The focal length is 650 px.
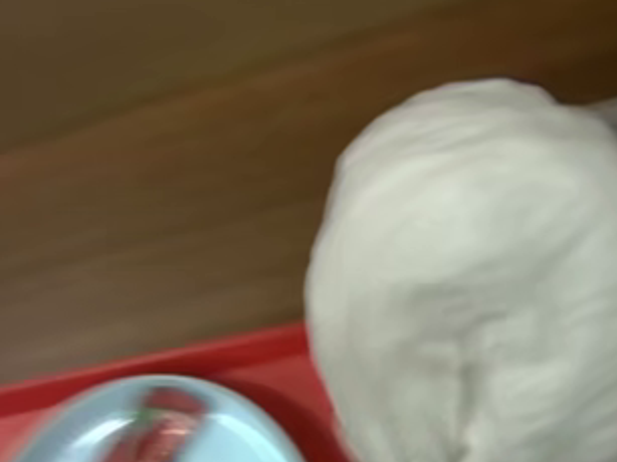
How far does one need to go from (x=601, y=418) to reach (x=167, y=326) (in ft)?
1.008

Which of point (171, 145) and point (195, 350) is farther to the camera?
point (171, 145)

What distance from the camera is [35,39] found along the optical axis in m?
0.380

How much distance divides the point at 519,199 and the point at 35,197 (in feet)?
1.304

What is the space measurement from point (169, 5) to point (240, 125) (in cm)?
7.5

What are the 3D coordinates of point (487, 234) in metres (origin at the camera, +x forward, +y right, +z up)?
(0.087, 0.025, 0.000)

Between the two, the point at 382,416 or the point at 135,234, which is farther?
the point at 135,234

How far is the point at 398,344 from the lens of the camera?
0.295 ft

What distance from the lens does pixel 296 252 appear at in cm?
35.9

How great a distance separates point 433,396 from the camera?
8.6 cm

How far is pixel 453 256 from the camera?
0.087 metres

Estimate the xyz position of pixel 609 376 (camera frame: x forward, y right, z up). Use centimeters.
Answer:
(8.6, 4.3, -2.1)

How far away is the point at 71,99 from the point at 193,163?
0.086 m

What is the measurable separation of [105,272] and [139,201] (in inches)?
1.76

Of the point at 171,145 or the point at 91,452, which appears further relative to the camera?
the point at 171,145

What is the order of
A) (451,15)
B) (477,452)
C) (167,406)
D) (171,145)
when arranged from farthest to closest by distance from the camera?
(171,145) > (451,15) > (167,406) > (477,452)

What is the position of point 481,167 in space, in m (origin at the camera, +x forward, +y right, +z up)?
(0.091, 0.025, 0.009)

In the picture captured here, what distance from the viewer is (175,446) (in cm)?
32.7

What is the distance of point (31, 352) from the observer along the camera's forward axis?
0.394 m

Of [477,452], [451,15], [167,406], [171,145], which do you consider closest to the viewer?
[477,452]

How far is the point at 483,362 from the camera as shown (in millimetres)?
86

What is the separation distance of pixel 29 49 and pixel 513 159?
0.353m

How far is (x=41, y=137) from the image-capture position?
1.489ft
